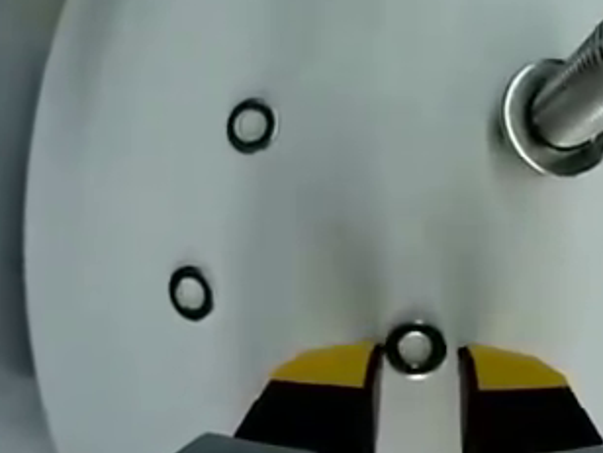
From the viewpoint of this photo, the point at column 478, row 383 is 8.3 centimeters away.
Of the pair the point at column 188, row 153 and the point at column 47, row 140, the one farther out is the point at column 47, row 140.
Measured from the camera, the point at column 431, row 424 is 12.3 centimeters away.
The camera sees the point at column 206, row 73 at a depth of 14.6 centimeters.
In this image, the depth of the point at column 443, row 197 is roughly 12.3 centimeters.
In camera coordinates, the point at column 108, row 89 has a depth of 16.0 centimeters.
